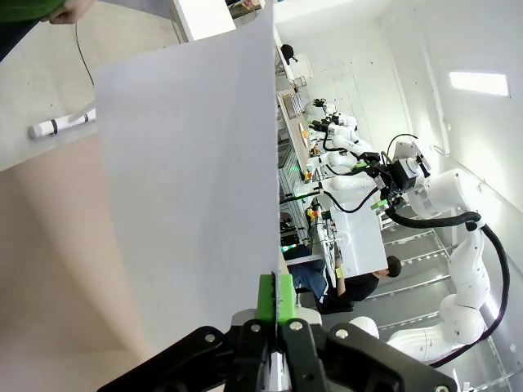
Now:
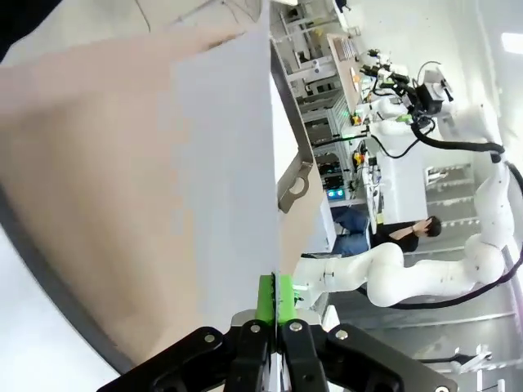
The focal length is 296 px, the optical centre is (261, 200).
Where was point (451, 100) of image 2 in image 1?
[427, 175]
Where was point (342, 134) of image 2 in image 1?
[295, 192]
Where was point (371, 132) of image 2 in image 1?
[324, 189]
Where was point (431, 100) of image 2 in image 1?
[407, 178]
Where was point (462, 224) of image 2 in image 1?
[420, 260]
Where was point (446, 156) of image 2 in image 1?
hidden
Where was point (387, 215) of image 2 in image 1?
[346, 268]
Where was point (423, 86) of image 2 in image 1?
[397, 163]
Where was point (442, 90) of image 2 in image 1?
[417, 165]
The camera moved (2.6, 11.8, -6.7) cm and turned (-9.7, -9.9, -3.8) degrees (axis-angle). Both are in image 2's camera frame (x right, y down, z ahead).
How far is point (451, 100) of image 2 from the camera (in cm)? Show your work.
In image 1: (427, 175)
Lens distortion: too large to triangulate
Depth by eye: about 60.4 cm
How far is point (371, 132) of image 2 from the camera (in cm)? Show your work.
In image 1: (324, 189)
Lens distortion: too large to triangulate
Depth by eye: about 230.3 cm
